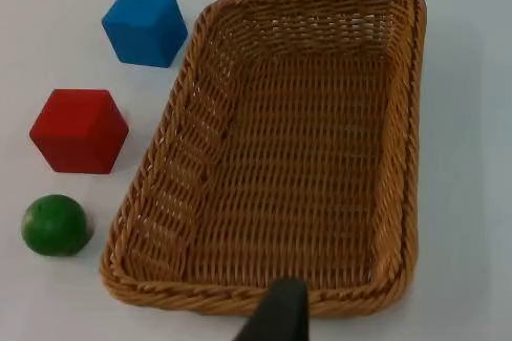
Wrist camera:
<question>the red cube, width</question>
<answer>72 millimeters</answer>
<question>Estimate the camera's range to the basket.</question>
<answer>485 millimeters</answer>
